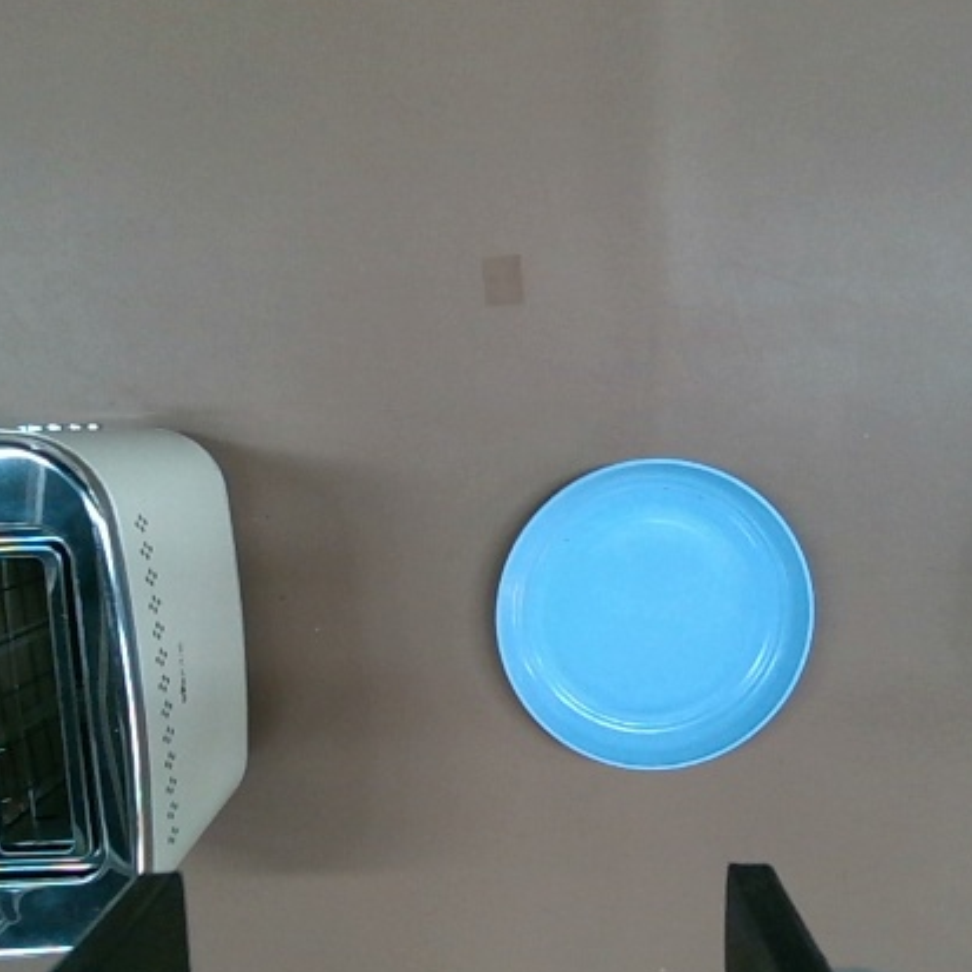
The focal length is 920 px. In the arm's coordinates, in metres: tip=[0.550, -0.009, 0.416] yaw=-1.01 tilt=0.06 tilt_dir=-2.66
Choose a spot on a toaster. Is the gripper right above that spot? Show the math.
Toaster: at (71, 547)
Going straight down, the gripper lands at: (508, 541)
Gap right in the picture ~ -0.189 m
Gap up in the picture ~ 0.029 m
Picture right, in the arm's axes = (cos(yaw), sin(yaw)) = (cos(-1.01), sin(-1.01)) = (0.532, -0.847)
Picture up, in the arm's axes = (-sin(yaw), cos(yaw)) = (0.847, 0.532)
Move = gap right * picture right + gap up * picture up = -0.189 * (0.532, -0.847) + 0.029 * (0.847, 0.532) = (-0.076, 0.176) m
Goal = tip + move = (0.550, -0.009) + (-0.076, 0.176) = (0.474, 0.167) m
Length of the move = sqrt((-0.076)**2 + 0.176**2) = 0.192 m
Lined up (within 0.02 m)? 0.192 >= 0.02, so no
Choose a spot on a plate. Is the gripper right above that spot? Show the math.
Plate: at (657, 606)
Going straight down, the gripper lands at: (508, 541)
Gap right in the picture ~ 0.095 m
Gap up in the picture ~ -0.043 m
Picture right, in the arm's axes = (cos(yaw), sin(yaw)) = (cos(-1.01), sin(-1.01)) = (0.532, -0.847)
Picture up, in the arm's axes = (-sin(yaw), cos(yaw)) = (0.847, 0.532)
Move = gap right * picture right + gap up * picture up = 0.095 * (0.532, -0.847) + (-0.043) * (0.847, 0.532) = (0.014, -0.103) m
Goal = tip + move = (0.550, -0.009) + (0.014, -0.103) = (0.564, -0.112) m
Length of the move = sqrt(0.014**2 + (-0.103)**2) = 0.104 m
Lined up (within 0.02 m)? 0.104 >= 0.02, so no
